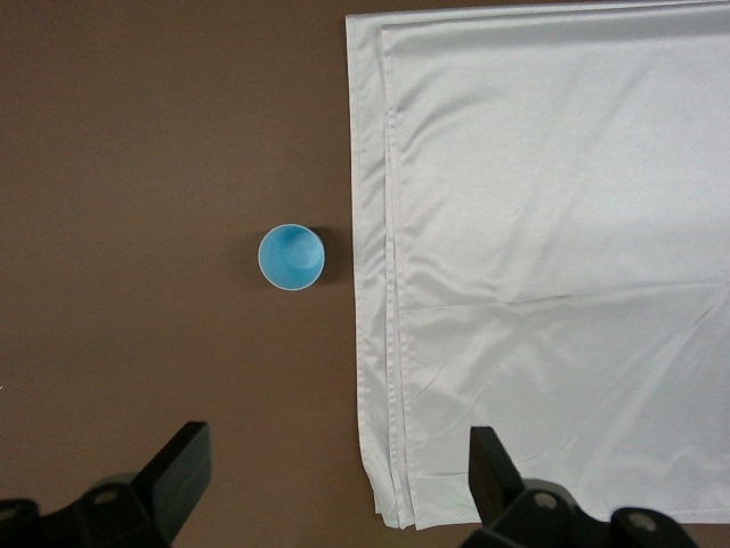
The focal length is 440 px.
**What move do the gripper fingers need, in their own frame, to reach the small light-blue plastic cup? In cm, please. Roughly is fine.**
9 centimetres to the left; 6 centimetres up; 43 centimetres forward

